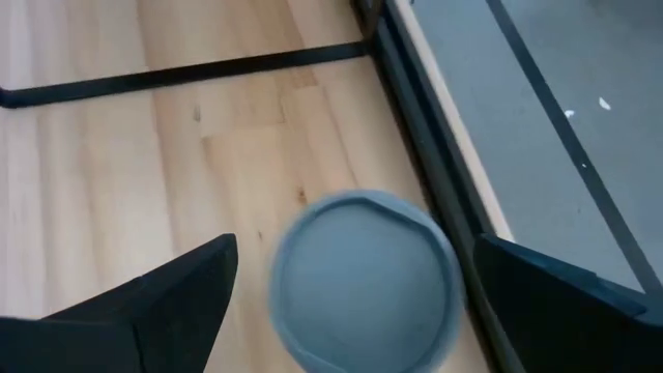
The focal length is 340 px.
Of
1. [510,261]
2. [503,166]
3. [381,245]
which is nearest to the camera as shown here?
[510,261]

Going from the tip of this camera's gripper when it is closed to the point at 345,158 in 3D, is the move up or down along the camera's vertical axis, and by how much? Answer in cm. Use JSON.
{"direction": "up", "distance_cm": 3.6}

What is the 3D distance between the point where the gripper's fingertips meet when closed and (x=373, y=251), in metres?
0.020

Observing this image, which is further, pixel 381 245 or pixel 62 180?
pixel 62 180

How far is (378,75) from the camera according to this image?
0.712 feet

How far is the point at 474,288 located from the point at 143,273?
0.544 feet

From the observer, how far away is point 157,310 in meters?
0.065

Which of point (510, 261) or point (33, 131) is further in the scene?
point (33, 131)

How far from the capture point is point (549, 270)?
0.078 meters

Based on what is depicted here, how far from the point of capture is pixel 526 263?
0.084m

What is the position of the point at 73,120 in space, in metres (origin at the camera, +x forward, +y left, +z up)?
(0.183, 0.141, 0.038)

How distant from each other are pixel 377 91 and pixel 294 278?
13.9 centimetres

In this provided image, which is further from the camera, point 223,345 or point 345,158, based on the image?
point 345,158

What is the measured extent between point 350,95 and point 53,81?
17.1cm

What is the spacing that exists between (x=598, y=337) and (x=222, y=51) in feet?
0.725

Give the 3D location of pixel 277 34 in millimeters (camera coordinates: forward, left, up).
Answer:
(220, 35, 101)

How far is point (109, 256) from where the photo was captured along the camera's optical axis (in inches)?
6.39

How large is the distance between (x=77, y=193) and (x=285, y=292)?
0.129 meters

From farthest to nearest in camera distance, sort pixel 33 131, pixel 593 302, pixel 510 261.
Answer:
pixel 33 131
pixel 510 261
pixel 593 302

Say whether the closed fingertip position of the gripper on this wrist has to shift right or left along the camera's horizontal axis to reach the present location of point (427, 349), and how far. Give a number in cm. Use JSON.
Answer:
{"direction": "right", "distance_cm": 2.3}

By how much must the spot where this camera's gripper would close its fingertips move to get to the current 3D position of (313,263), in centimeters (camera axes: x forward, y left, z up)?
(1.3, 1.7, -0.8)

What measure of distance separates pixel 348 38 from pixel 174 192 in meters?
0.147

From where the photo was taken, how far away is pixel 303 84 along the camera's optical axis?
209 mm

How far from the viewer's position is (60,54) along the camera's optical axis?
19.6 centimetres

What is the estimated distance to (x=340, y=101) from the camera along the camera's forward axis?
208 mm

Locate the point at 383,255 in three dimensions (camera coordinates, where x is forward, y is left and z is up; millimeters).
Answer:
(128, -20, -25)

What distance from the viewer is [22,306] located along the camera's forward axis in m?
0.151
